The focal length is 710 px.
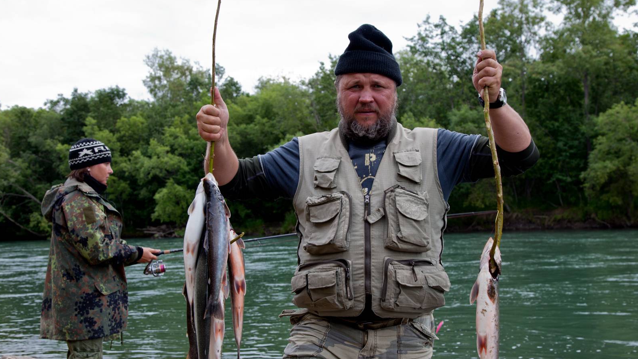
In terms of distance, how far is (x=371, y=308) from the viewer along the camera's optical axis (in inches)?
123

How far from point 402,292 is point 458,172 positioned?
73 cm

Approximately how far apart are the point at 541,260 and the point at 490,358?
1855 cm

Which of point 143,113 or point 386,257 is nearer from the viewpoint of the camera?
point 386,257

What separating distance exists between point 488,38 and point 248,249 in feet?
87.3

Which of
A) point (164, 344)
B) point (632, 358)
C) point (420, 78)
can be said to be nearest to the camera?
point (632, 358)

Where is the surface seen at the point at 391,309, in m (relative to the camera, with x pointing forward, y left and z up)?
(3.08, -0.32, -0.57)

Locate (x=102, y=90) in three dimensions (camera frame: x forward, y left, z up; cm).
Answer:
(6095, 1841, 753)

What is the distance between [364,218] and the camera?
324 cm

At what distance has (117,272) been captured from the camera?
495 cm

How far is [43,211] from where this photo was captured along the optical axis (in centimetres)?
483

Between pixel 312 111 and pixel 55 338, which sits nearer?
pixel 55 338

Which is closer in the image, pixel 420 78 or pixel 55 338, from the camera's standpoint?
pixel 55 338

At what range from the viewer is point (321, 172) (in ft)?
11.1

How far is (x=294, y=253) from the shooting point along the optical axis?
82.2ft

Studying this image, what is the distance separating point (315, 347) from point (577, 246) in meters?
23.8

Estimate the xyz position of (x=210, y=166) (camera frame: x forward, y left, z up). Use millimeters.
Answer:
(2881, 440, 53)

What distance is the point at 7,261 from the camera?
2728cm

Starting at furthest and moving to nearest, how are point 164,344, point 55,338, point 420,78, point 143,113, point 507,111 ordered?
1. point 143,113
2. point 420,78
3. point 164,344
4. point 55,338
5. point 507,111

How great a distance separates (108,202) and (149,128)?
53.3 meters

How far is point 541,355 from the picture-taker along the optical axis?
899 centimetres

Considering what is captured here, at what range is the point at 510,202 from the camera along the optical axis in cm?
4317

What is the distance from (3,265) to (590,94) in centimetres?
3469
